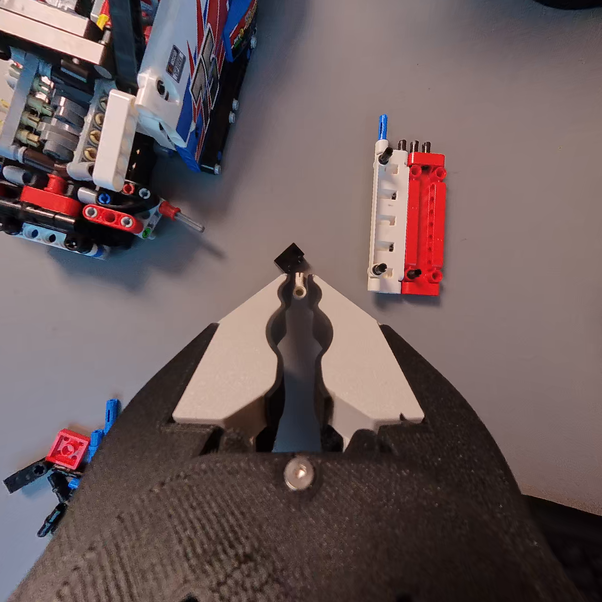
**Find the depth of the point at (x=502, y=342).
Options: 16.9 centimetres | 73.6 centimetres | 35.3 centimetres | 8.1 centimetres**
16.9 centimetres

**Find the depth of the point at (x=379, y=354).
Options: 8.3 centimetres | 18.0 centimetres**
8.3 centimetres

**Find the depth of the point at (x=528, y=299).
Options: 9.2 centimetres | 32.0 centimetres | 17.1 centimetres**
17.1 centimetres

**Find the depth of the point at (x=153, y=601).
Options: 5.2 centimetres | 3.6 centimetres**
3.6 centimetres

